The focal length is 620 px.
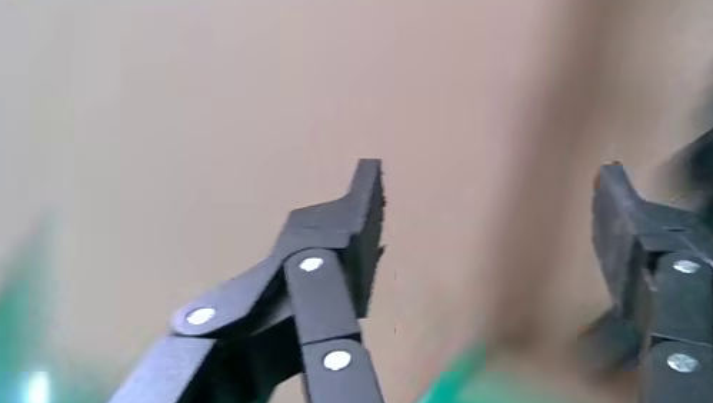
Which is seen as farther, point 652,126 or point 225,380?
point 652,126

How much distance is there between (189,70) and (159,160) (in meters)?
0.072

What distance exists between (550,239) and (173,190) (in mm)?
299

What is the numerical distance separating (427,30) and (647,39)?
0.420 ft

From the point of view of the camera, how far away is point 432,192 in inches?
12.97

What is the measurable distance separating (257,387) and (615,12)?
0.793ft

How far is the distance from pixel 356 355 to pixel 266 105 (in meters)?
0.353

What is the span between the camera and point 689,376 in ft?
0.266

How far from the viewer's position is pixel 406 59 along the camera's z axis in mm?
356

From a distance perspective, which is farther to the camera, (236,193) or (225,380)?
(236,193)

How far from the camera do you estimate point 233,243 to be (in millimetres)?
429

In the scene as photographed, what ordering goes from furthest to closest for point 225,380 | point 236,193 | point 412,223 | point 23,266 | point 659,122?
point 23,266, point 236,193, point 412,223, point 659,122, point 225,380

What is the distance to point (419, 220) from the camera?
333mm

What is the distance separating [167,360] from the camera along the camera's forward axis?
0.096 m

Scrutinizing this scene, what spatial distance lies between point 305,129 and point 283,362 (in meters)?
0.299

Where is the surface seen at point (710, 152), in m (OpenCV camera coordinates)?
(0.140, -0.019, 0.227)

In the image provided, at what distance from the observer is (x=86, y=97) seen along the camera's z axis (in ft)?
1.889

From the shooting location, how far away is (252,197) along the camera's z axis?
0.424 metres

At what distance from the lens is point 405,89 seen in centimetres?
35.2

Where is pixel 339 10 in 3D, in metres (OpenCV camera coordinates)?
(-0.010, -0.122, 0.398)

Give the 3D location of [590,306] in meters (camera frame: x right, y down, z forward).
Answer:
(0.103, 0.046, 0.263)

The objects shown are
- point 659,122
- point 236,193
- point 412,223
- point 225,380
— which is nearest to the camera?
point 225,380

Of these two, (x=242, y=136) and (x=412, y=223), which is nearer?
(x=412, y=223)
